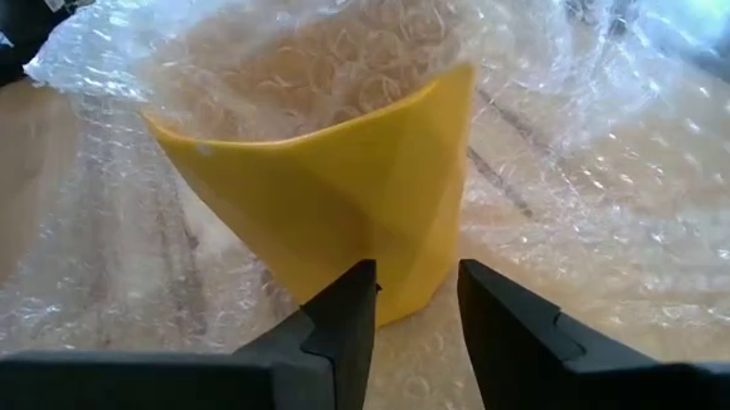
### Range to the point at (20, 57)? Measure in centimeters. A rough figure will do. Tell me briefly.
Measured from the camera, the point at (20, 57) is 37 cm away.

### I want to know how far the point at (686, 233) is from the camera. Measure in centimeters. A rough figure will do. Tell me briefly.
The point at (686, 233) sits 16 cm from the camera.

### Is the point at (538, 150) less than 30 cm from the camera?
Yep.

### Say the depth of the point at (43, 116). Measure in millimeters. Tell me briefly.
The z-distance from the camera to the point at (43, 116) is 329 mm.

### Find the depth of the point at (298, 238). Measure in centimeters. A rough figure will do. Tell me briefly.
From the viewpoint of this photo, the point at (298, 238) is 11 cm away.

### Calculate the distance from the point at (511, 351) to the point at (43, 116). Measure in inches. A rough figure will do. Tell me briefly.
The 3D distance between the point at (511, 351) and the point at (43, 116) comes to 15 in.

